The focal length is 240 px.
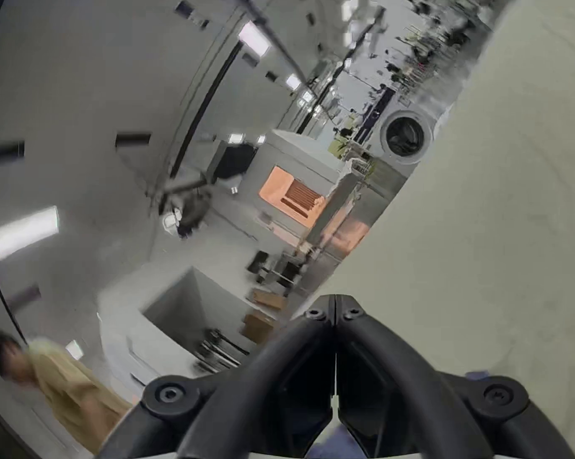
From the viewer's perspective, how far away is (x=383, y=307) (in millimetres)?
479

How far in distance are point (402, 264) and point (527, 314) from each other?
354mm

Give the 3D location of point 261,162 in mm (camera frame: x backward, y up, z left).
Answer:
(-6948, 1998, 827)

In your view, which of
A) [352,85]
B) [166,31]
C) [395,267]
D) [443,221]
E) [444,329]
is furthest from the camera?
[352,85]

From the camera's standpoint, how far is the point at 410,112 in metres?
1.591

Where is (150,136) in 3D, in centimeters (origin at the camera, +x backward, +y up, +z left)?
(-523.5, 219.4, 364.6)

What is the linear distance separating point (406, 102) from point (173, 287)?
209.80 inches

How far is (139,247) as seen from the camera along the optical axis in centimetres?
754.3

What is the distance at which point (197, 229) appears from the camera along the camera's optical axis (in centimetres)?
692.9

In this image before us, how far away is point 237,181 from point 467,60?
6962 mm

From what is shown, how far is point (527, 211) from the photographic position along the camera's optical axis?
21.0 centimetres

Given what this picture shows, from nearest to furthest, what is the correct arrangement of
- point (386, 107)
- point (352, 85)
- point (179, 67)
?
point (386, 107), point (179, 67), point (352, 85)

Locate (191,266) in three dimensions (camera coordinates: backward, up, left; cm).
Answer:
(-538.9, -90.6, 227.3)

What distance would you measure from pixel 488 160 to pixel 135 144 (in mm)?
6543

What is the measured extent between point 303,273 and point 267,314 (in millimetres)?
1347

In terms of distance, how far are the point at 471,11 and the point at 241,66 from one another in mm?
6936

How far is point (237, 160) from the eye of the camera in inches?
243.18

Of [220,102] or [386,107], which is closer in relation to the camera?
[386,107]

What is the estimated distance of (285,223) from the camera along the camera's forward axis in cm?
727.7

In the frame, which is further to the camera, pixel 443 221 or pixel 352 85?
pixel 352 85

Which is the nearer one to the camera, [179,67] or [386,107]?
[386,107]

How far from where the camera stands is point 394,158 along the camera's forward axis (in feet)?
5.743

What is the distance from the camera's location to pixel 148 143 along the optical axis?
5331 millimetres
